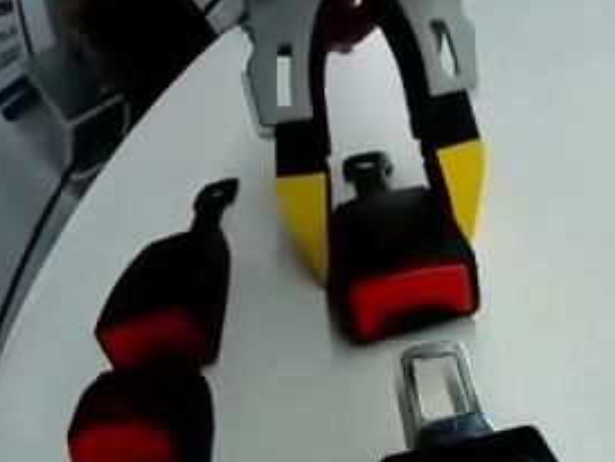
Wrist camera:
[request] Is point (593, 127) nearer to the camera than point (79, 174), or the other way round?
[reply] Of the two, point (79, 174) and point (593, 127), the one nearest the camera is point (593, 127).
[request] Depth to point (221, 80), please.
[reply] From where the picture was taken, point (221, 80) is about 0.624 meters away.
[request] the depth at point (302, 28)?
[reply] The depth of point (302, 28) is 0.195 meters.
